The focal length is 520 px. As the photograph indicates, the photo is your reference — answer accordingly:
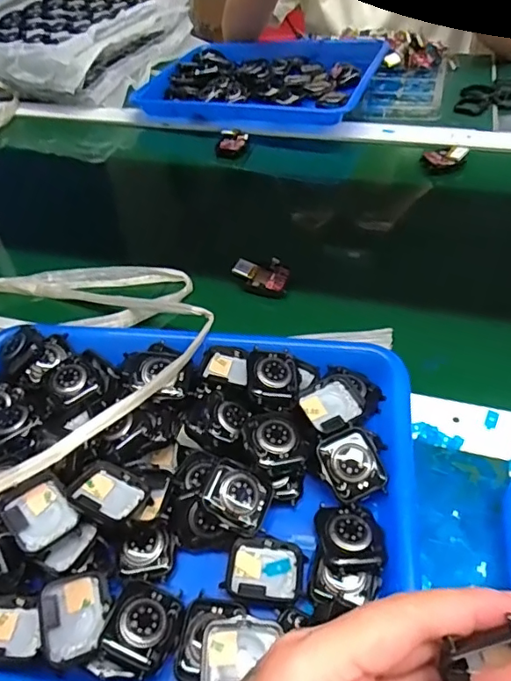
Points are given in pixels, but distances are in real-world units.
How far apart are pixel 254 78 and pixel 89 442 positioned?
60.2 cm

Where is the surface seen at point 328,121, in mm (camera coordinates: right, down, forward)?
(93, -277, 656)

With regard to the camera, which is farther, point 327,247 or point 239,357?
point 327,247

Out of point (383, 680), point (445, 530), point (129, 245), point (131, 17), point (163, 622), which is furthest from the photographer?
point (129, 245)

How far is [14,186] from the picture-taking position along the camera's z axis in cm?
102.7

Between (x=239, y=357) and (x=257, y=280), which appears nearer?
(x=239, y=357)

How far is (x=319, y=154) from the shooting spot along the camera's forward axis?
67.4 centimetres

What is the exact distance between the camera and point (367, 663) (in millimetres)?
170

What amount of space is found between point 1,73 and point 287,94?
421mm

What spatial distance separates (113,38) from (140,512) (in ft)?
2.456

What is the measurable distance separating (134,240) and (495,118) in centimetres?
198.1

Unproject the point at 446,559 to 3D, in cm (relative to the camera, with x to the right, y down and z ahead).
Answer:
(11.4, 13.0, 30.9)

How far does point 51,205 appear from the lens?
47.53 inches

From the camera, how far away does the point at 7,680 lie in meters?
0.265

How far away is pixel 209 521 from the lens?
0.314m

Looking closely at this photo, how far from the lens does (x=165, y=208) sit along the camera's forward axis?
2.467 meters

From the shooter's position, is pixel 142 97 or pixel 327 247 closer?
pixel 142 97

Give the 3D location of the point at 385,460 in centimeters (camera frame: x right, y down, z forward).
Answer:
(8.4, 7.8, 33.7)

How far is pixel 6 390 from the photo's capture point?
386 millimetres

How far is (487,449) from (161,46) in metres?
0.816

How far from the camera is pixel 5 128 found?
0.757 metres

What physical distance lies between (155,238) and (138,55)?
5.589 ft

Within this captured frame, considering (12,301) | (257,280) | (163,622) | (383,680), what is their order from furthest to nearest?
(12,301) > (257,280) > (163,622) > (383,680)
